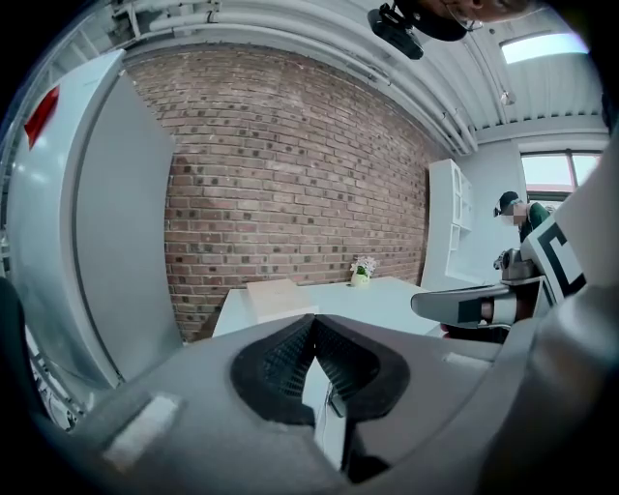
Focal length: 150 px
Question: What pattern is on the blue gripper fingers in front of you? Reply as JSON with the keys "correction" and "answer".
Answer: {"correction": "The gripper fingers are black, not blue.", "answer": "They have a ridged pattern."}

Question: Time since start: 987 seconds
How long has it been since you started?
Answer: It has been 987 seconds since I started.

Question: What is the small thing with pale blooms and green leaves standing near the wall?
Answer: It is a small potted flower plant.

Question: Find out if the brick wall seen at [290, 164] is farther than 120 centimeters from the camera
Yes or no?
Answer: No.

Question: How far does the surface at [425, 332] lie from the point of view of this shot (centimetres)?
Answer: 42.7 centimeters.

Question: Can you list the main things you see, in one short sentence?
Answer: I see a brick wall, a white table with a box-like object and a small flower pot, white shelves, a tall pale cabinet, a person by a window, and robot parts including a black gripper.

